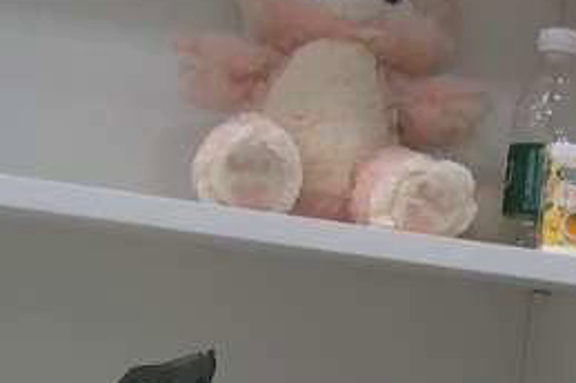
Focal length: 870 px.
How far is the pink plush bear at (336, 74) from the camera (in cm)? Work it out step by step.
Physical span ≈ 23.7 cm
Edge pixels: (182, 55), (484, 93)
Span in pixels = √((484 − 182)² + (93 − 55)²) = 304 px
Depth = focal length × physical span / span in pixels = 870 × 23.7 / 304 = 67.8 cm
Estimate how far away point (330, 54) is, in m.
0.676
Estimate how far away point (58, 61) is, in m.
0.768
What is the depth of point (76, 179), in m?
0.756
